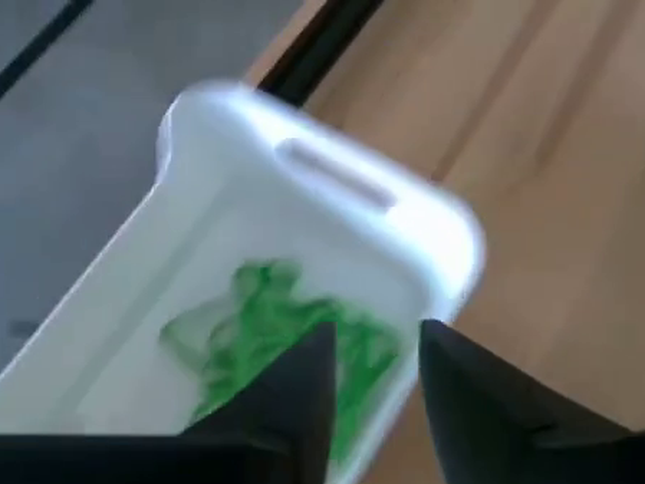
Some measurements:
<question>Distance from the end of the fingers to the smooth white plastic tub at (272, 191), please.</question>
<answer>About 15.4 centimetres</answer>
